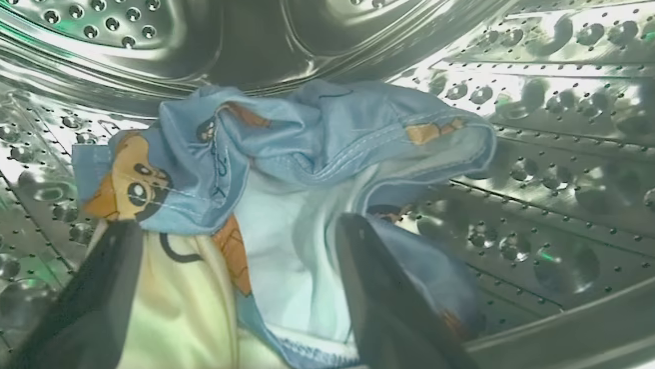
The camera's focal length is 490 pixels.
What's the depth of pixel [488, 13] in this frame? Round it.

Close to 12 inches.

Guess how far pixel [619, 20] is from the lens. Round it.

11 inches, roughly.

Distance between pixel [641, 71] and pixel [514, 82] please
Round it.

Around 2 inches, point to point.

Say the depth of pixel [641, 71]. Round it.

Close to 10 inches.

